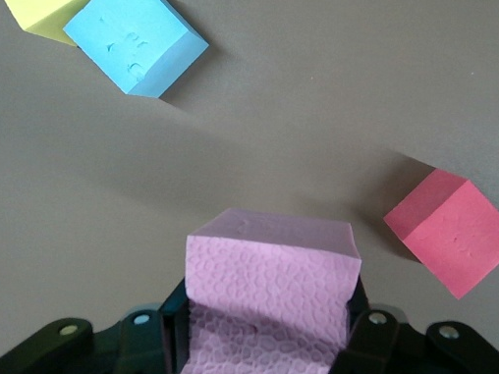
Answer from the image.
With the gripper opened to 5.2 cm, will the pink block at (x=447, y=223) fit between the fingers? no
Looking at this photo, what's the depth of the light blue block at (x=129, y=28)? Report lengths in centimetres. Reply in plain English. About 24.9 cm from the camera.
